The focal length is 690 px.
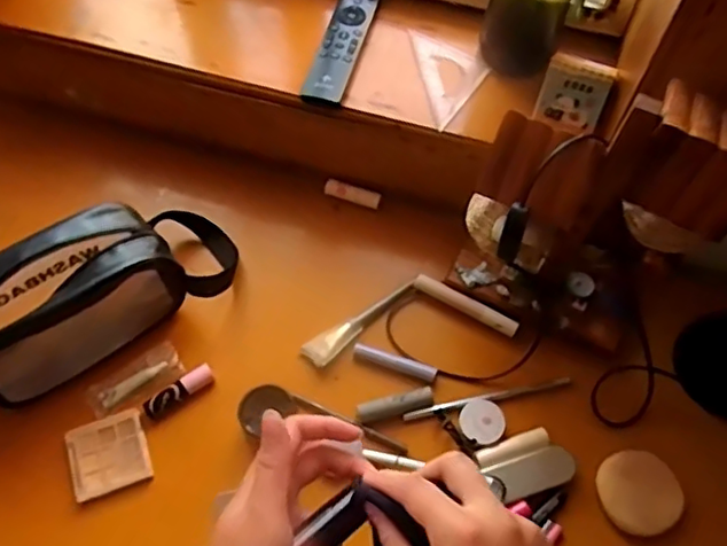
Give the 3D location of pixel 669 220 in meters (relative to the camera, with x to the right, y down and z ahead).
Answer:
(0.236, -0.040, 0.539)

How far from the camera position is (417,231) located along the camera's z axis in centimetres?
77.8

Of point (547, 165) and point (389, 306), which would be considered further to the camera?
point (389, 306)

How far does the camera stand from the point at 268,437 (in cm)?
37.0

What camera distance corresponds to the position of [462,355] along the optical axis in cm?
71.2

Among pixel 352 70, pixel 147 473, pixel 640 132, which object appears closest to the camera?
pixel 640 132

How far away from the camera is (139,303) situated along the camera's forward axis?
0.681 meters

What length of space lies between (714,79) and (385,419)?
408mm

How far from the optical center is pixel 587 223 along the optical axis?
1.984ft

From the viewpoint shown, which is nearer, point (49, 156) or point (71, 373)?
point (71, 373)

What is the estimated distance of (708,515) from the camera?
2.062 feet

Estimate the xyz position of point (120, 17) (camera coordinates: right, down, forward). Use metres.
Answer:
(-0.268, -0.282, 0.765)

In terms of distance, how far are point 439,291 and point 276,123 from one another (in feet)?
0.862

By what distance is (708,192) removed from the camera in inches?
19.89

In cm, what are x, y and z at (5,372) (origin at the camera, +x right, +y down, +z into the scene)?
(-32.6, 9.0, 62.6)

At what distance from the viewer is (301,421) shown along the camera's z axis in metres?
0.413

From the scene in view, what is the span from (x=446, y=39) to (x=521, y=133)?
252mm

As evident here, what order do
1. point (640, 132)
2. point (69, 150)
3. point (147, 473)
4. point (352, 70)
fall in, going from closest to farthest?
point (640, 132) → point (147, 473) → point (352, 70) → point (69, 150)

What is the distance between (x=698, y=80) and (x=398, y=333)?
358 millimetres

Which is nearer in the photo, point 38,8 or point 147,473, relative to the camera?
point 147,473

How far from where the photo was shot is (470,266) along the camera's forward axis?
0.739m

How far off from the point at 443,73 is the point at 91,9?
39.5 cm

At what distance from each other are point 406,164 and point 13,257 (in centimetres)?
39.4
